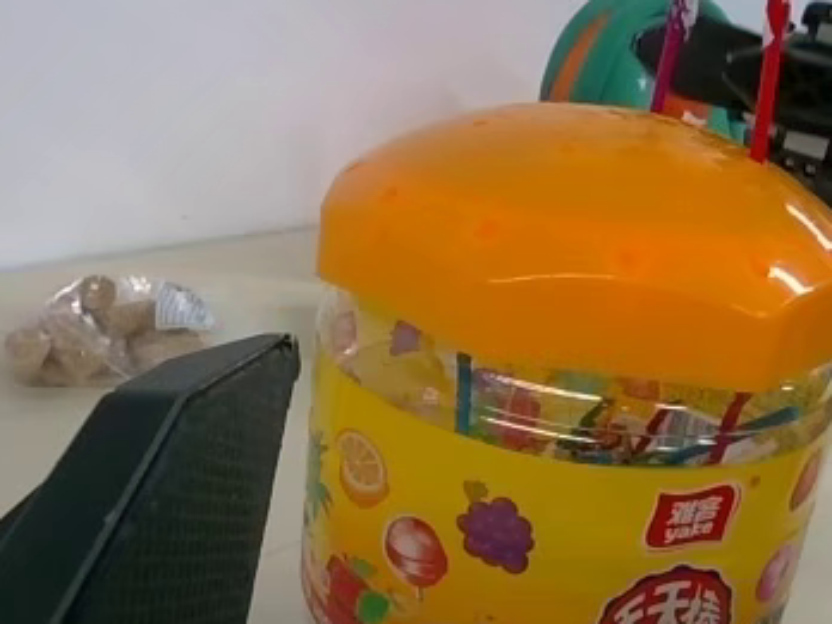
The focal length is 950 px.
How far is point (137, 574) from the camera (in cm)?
6.4
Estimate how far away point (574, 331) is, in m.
0.177
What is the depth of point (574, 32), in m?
0.649
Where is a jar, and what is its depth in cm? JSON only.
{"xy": [589, 316], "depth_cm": 17.6}
